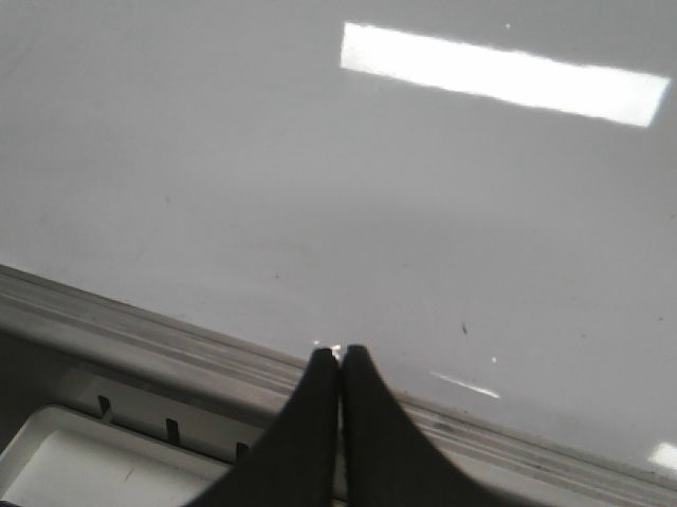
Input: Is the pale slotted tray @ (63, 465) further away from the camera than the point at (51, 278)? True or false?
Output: true
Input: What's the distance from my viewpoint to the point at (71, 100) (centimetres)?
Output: 19.2
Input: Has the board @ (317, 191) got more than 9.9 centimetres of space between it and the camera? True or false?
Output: true
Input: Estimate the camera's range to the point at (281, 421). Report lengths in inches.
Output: 3.2
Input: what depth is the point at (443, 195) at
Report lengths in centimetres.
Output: 18.1
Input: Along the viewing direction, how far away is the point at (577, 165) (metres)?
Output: 0.182
